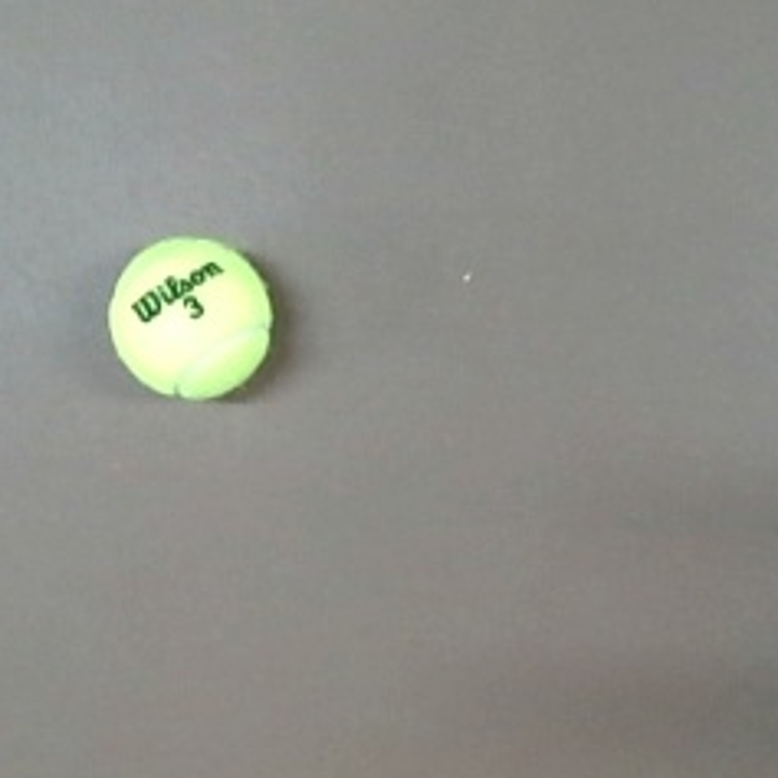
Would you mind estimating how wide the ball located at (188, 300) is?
6.7 centimeters.
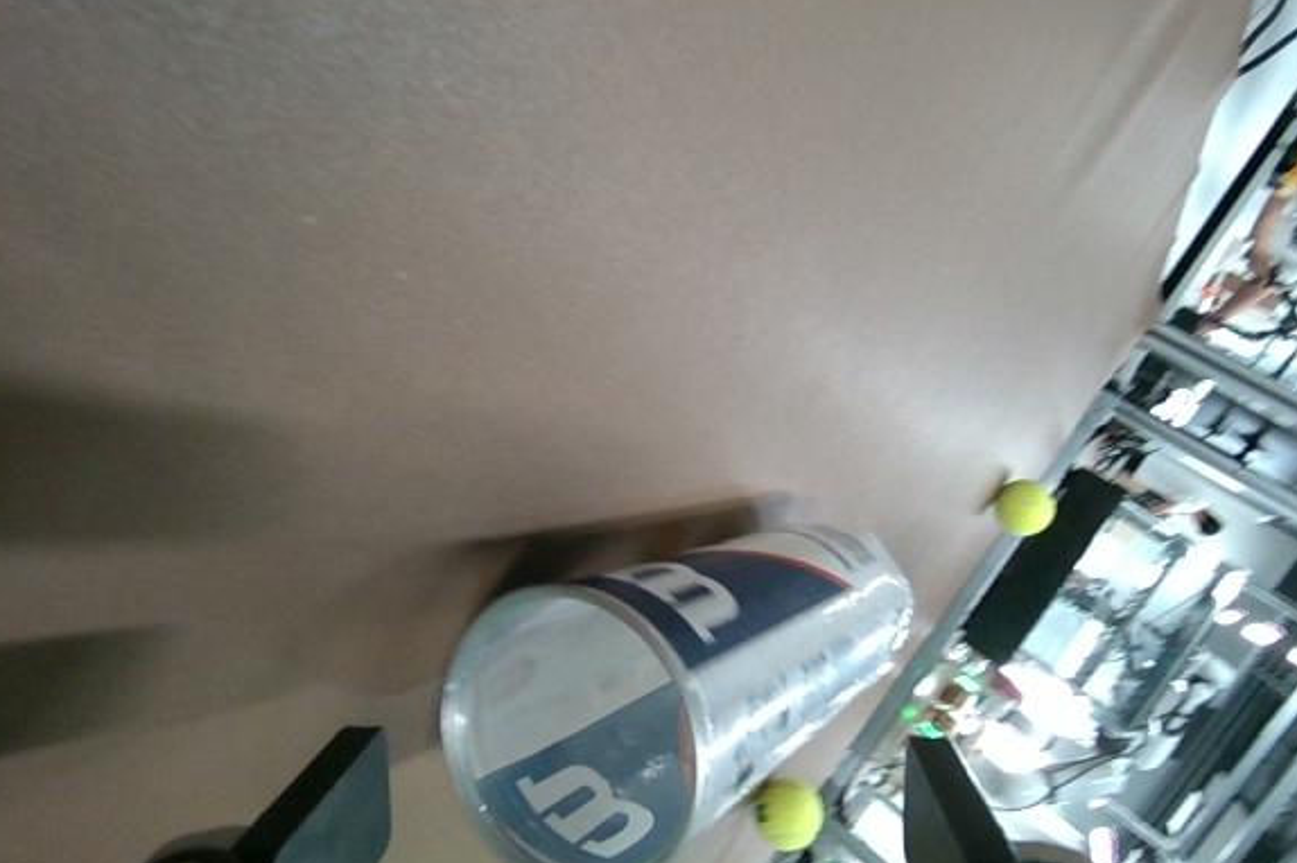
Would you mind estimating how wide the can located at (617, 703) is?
7.0 centimeters.
